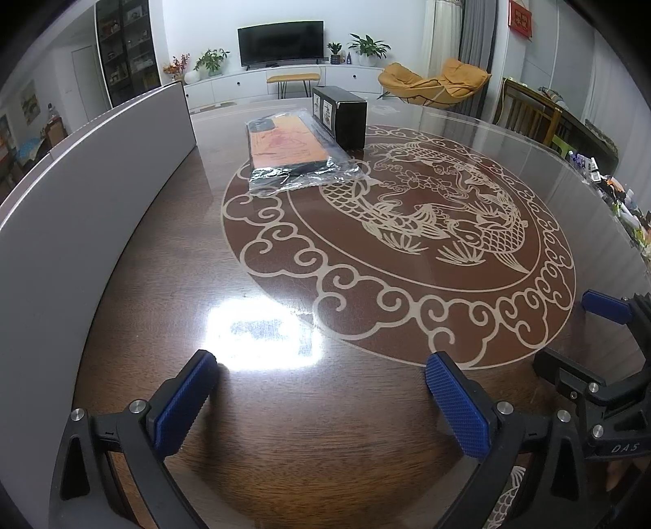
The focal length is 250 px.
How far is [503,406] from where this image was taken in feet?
0.198

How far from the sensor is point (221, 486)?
0.076 metres

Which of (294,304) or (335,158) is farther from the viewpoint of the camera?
(335,158)

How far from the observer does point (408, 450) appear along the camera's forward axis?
8.7cm

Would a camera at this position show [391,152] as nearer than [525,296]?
No

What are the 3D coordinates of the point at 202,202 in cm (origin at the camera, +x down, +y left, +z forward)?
(-6.7, 9.9, 18.8)

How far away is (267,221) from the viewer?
169 mm

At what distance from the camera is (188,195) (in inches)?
7.68

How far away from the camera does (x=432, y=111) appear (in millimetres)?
373

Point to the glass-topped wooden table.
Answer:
[285, 427]

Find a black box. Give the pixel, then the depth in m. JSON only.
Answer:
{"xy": [340, 116], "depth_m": 0.204}

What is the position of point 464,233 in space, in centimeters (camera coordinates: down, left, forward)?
(-3.6, -10.9, 16.3)

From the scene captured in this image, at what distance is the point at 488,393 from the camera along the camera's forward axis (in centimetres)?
9.7

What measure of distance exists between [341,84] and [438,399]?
255.4 centimetres

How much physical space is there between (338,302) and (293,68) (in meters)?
2.513

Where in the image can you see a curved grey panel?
(94, 195)

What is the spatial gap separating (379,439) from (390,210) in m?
0.150

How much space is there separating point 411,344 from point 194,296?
0.400ft

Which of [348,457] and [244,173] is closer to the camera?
[348,457]

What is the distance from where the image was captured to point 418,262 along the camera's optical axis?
14.6 cm
